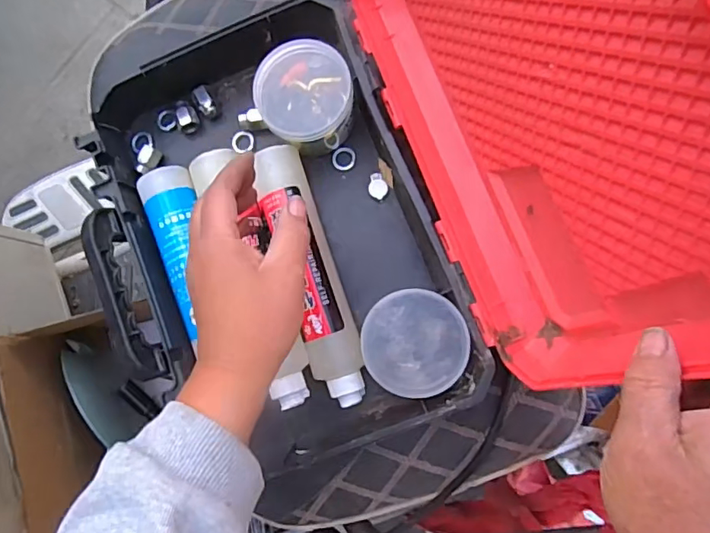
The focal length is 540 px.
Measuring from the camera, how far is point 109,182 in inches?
17.46

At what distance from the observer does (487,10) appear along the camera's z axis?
360 millimetres

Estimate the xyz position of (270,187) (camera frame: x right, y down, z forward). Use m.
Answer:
(-0.073, -0.067, 0.457)

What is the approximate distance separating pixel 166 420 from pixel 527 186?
275mm

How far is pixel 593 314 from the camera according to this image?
0.360 meters

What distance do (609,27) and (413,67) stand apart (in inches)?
7.15

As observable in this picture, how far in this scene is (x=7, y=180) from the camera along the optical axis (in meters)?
1.060

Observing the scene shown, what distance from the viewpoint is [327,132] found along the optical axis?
46.2 cm

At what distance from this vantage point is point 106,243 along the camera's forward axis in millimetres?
425

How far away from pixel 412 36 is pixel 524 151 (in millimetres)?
153

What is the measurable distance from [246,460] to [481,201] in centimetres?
25.5

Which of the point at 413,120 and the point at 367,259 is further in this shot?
the point at 367,259

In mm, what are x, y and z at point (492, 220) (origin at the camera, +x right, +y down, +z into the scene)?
(103, -35, 418)

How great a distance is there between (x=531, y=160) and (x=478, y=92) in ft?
0.224

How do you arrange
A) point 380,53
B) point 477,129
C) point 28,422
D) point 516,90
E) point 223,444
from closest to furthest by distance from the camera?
point 223,444, point 516,90, point 477,129, point 380,53, point 28,422

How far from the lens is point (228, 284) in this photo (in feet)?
0.979

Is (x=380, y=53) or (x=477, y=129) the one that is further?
(x=380, y=53)

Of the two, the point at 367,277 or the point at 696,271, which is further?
the point at 367,277

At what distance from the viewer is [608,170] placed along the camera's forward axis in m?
0.311

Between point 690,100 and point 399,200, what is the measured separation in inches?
10.14

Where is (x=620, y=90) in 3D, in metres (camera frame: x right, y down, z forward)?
(0.135, -0.090, 0.289)

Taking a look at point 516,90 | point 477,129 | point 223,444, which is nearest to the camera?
point 223,444

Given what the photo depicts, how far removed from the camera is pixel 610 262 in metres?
0.329
